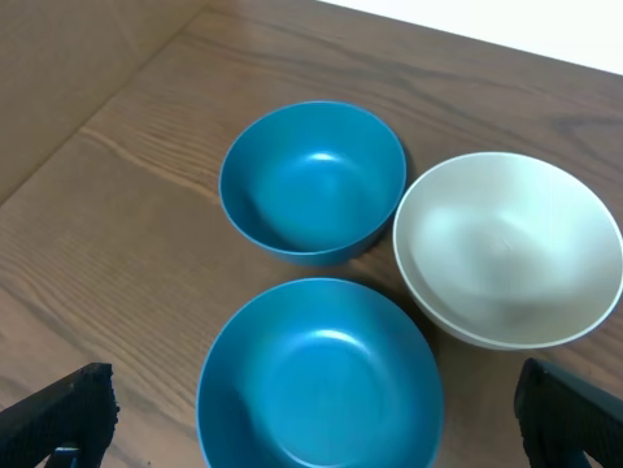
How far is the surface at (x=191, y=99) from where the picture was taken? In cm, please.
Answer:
53.8 centimeters
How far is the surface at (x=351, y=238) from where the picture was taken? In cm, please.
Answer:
41.2 centimeters
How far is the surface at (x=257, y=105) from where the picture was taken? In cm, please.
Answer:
51.7 centimeters
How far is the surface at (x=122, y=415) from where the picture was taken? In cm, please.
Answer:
35.3 centimeters
